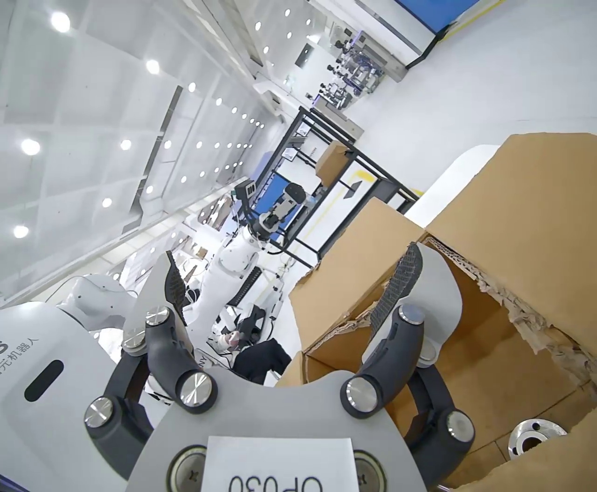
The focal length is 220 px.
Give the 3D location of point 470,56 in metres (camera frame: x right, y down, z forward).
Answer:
(1.807, -1.770, 1.900)

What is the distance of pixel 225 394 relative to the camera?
6.7 cm

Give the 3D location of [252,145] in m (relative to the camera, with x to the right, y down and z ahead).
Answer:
(-0.949, -2.741, 6.446)

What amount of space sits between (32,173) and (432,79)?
551.5cm

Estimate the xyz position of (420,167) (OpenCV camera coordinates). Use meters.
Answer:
(1.139, -0.606, 1.797)

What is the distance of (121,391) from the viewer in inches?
2.90

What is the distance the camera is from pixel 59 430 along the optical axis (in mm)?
301

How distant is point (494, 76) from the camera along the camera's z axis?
1442 mm

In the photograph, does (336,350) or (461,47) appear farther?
(461,47)

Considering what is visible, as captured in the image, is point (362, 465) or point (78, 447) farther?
point (78, 447)

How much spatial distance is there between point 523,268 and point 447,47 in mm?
3963

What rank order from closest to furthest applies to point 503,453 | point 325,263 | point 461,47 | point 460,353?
point 503,453 < point 460,353 < point 325,263 < point 461,47

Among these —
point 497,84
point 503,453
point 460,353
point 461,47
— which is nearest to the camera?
point 503,453

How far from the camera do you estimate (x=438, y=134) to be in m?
1.787

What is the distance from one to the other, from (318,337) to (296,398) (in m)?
0.259

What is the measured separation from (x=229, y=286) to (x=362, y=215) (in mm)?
404

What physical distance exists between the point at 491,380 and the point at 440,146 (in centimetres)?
198.5

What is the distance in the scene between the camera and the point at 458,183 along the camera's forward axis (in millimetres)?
435

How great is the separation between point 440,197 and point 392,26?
4415mm

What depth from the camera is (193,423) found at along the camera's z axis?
2.48 inches

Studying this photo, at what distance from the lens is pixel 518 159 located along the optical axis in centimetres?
16.4

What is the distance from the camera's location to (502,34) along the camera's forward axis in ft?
5.116

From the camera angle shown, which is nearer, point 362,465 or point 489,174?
point 362,465
